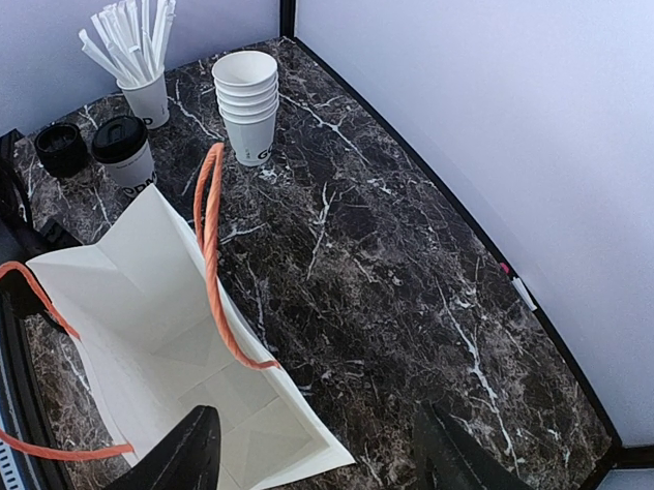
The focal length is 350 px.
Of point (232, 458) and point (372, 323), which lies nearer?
point (232, 458)

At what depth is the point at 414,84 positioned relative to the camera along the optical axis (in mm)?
562

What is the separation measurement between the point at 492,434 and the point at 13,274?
55.3 cm

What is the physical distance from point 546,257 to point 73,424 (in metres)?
0.713

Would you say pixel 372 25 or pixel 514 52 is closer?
pixel 514 52

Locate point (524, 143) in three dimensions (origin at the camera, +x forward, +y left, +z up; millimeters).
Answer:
(429, -275, 141)

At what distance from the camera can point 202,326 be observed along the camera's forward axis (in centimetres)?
43.3

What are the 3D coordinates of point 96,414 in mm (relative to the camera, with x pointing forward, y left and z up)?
(355, 296, -220)

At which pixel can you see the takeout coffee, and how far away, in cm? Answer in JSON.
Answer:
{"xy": [126, 153], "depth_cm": 41.8}

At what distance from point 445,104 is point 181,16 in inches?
23.29

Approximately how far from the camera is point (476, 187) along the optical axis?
1.788 ft

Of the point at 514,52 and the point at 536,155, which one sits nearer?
the point at 514,52

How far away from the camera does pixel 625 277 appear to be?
1.162ft

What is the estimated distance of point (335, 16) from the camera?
64.1 cm

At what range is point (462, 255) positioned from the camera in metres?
0.526

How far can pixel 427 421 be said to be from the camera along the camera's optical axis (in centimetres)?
8.5

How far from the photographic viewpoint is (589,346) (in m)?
0.440

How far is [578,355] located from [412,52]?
576mm
